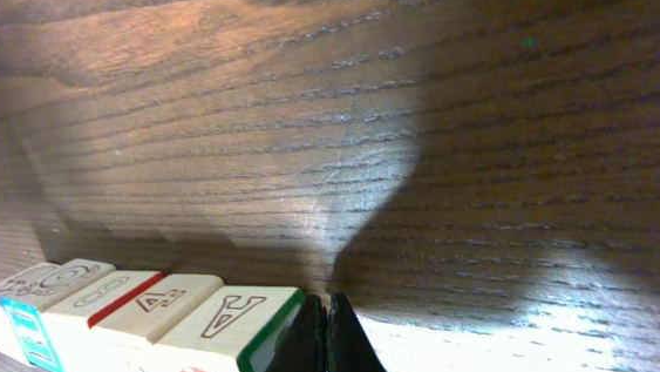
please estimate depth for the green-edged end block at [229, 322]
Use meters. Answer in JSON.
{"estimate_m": 0.097}
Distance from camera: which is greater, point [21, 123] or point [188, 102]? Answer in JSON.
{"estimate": "point [21, 123]"}
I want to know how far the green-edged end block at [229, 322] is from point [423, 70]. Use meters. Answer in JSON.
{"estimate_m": 0.076}
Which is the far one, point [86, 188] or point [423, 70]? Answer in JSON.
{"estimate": "point [86, 188]"}
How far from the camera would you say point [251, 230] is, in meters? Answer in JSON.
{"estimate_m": 0.108}
